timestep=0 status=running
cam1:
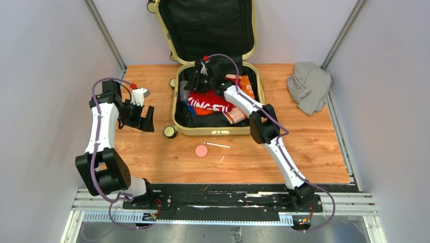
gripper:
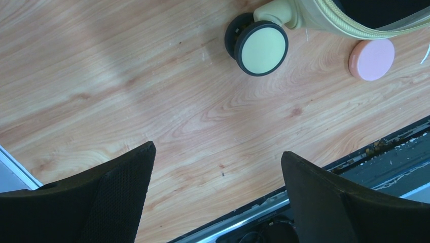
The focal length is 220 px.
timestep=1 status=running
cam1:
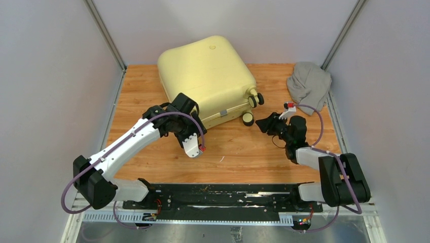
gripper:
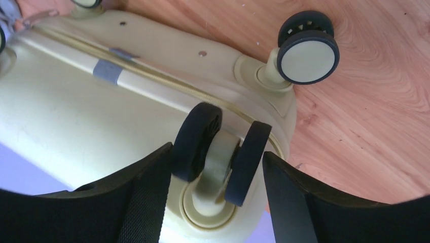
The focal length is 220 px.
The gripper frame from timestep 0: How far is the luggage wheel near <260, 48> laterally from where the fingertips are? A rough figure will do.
4 cm right
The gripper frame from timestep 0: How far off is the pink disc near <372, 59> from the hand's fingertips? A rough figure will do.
26 cm
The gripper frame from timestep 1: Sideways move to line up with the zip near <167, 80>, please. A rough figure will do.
5 cm left
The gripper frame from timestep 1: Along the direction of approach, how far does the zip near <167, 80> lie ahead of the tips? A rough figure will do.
9 cm
